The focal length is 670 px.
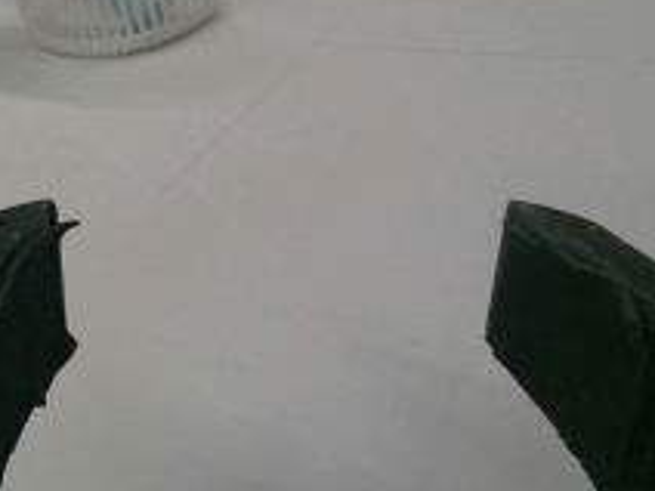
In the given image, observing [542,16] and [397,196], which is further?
[542,16]

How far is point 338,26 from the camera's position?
1.157ft

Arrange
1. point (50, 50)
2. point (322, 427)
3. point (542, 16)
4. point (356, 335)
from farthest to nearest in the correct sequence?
point (50, 50) → point (542, 16) → point (356, 335) → point (322, 427)

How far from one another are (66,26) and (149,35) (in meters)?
0.048

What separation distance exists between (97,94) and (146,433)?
21.3 centimetres

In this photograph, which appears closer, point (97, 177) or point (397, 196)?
point (397, 196)

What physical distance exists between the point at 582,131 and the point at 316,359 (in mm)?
136

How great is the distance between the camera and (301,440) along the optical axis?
164mm

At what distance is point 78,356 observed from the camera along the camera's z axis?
19.0 centimetres

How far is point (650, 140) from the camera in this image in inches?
9.57

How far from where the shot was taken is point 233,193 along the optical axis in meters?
0.246

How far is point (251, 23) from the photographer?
0.374m

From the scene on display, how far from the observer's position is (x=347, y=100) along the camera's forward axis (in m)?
0.290

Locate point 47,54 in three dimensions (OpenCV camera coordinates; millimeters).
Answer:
(-167, -115, 380)

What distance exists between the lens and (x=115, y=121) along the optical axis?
0.302 metres

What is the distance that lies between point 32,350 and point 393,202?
0.162m

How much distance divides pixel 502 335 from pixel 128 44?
1.012 feet

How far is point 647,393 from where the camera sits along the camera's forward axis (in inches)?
2.98

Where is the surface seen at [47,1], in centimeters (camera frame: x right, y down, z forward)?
(-15.3, -13.5, 34.8)

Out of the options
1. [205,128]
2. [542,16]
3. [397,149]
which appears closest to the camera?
[397,149]

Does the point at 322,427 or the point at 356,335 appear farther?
the point at 356,335

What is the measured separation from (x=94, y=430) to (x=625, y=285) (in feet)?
0.451

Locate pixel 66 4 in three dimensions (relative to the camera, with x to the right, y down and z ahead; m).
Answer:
(-0.140, -0.130, 0.342)
